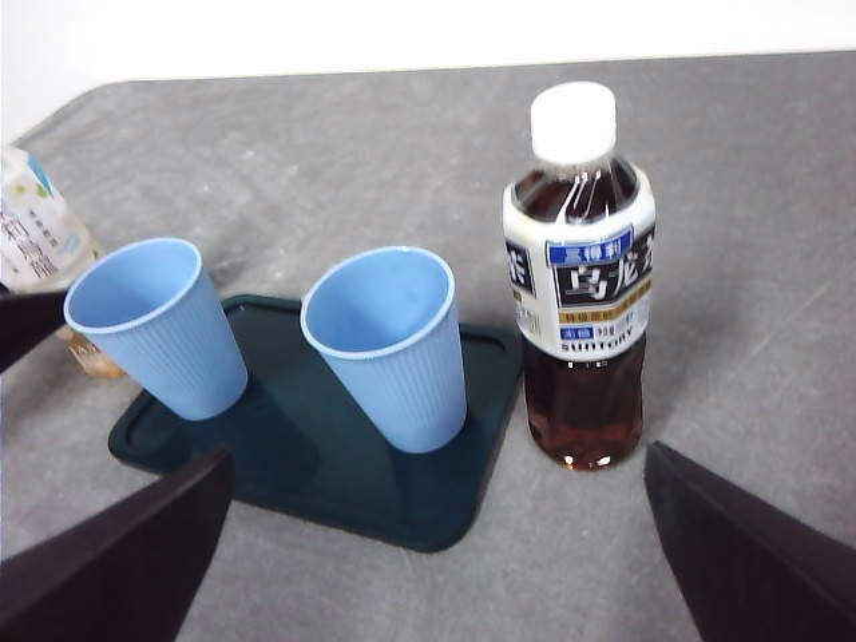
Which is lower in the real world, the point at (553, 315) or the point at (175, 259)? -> The point at (175, 259)
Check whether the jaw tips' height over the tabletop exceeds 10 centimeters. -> Yes
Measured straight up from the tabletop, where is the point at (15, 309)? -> 10.7 centimeters
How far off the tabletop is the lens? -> 31.5 centimeters
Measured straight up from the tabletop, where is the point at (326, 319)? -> 9.3 centimeters
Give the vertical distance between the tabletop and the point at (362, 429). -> 0.0 centimeters
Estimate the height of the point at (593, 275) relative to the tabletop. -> 14.8 centimeters
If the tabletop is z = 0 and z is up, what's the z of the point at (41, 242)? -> 12.1 centimeters
